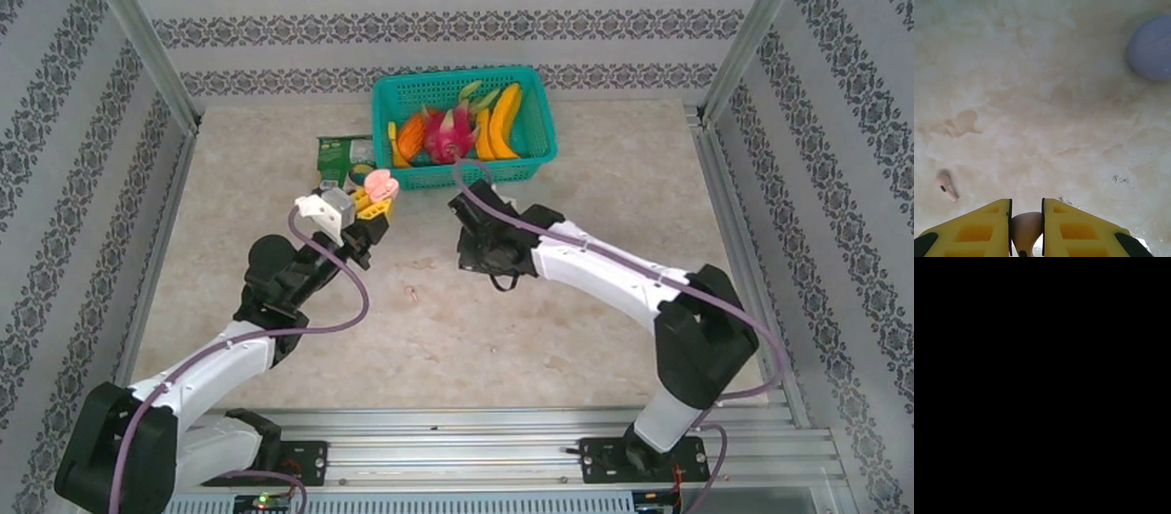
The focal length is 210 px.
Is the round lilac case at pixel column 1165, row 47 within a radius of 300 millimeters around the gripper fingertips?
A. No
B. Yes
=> B
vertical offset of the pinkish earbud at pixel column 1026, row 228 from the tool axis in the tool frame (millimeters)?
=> Down: 4 millimeters
